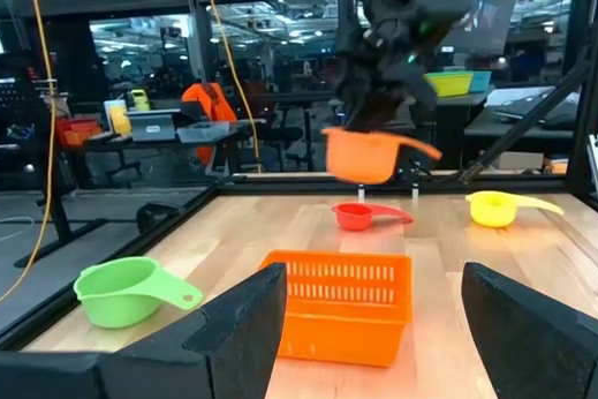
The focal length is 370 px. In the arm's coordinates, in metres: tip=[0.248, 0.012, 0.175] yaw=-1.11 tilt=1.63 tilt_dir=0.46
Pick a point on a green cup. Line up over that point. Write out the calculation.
Green cup: pixel (123, 301)
Where the gripper would land: below the picture
Offset right in the picture ≈ -0.232 m
Offset up in the picture ≈ 0.232 m
Picture right, in the arm's axes = (cos(yaw), sin(yaw)) = (cos(-1.11), sin(-1.11)) = (0.445, -0.896)
Picture up, in the arm's axes = (-sin(yaw), cos(yaw)) = (0.896, 0.445)
Move = offset right × picture right + offset up × picture up = -0.232 × (0.445, -0.896) + 0.232 × (0.896, 0.445) = (0.105, 0.311) m
New position = tip + move = (0.248, 0.012) + (0.105, 0.311) = (0.353, 0.323) m
Distance to move = √(0.105² + 0.311²) = 0.328 m
Lined up to begin with (within 0.02 m)? 0.328 ≥ 0.02, so no
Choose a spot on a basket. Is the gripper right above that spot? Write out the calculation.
Basket: pixel (349, 288)
Where the gripper would land: below the picture
Offset right in the picture ≈ -0.003 m
Offset up in the picture ≈ 0.264 m
Picture right, in the arm's axes = (cos(yaw), sin(yaw)) = (cos(-1.11), sin(-1.11)) = (0.445, -0.896)
Picture up, in the arm's axes = (-sin(yaw), cos(yaw)) = (0.896, 0.445)
Move = offset right × picture right + offset up × picture up = -0.003 × (0.445, -0.896) + 0.264 × (0.896, 0.445) = (0.235, 0.120) m
New position = tip + move = (0.248, 0.012) + (0.235, 0.120) = (0.483, 0.132) m
Distance to move = √(0.235² + 0.120²) = 0.264 m
Lined up (within 0.02 m)? 0.264 ≥ 0.02, so no
